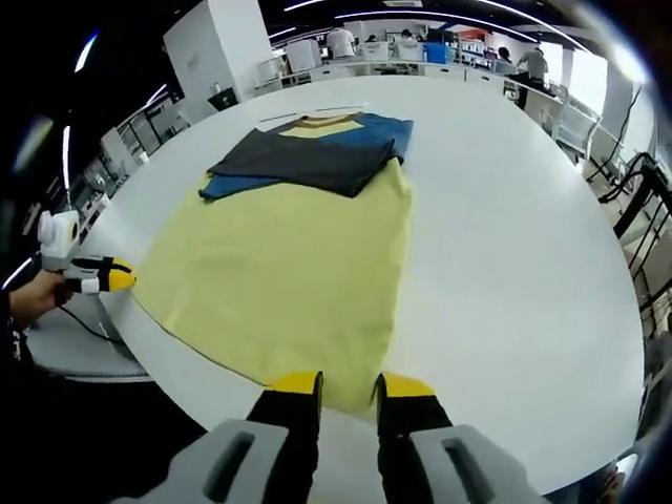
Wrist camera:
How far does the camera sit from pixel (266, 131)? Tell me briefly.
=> In this image, the depth of pixel (266, 131) is roughly 15.4 inches.
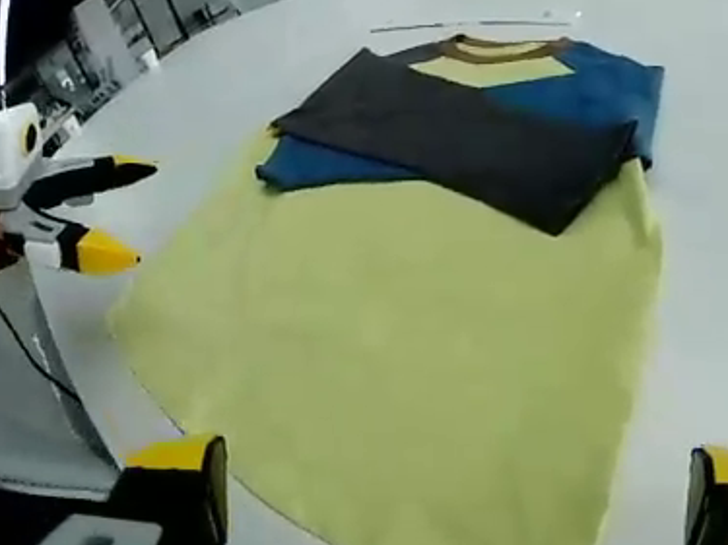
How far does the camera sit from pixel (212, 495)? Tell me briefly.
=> In this image, the depth of pixel (212, 495) is roughly 3.3 inches.
